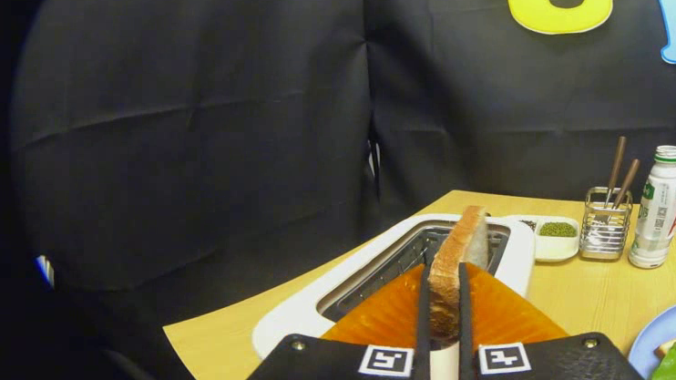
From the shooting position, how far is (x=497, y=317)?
87 mm

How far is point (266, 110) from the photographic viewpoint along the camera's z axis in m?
0.772

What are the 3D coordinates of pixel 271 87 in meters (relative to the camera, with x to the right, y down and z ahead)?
(-0.198, -0.305, 0.765)

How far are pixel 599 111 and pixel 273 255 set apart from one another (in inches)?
38.51

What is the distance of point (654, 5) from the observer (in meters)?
0.252

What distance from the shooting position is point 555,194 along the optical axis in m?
0.619

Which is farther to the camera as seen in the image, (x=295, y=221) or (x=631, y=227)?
(x=295, y=221)

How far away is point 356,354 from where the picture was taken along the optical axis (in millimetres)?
77

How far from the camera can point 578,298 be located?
25.0cm

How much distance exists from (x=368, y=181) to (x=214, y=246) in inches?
22.58

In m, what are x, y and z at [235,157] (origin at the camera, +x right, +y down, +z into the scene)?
(-0.274, -0.085, 0.750)

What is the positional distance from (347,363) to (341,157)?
2.885ft

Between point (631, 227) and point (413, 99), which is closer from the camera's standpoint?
point (631, 227)

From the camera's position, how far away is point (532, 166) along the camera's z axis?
647mm

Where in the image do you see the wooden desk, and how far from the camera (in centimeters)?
(579, 295), 25.3 centimeters

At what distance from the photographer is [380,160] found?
3.414ft

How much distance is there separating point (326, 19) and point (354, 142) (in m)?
0.468

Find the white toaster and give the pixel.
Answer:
[507,247]

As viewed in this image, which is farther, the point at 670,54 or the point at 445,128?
the point at 445,128
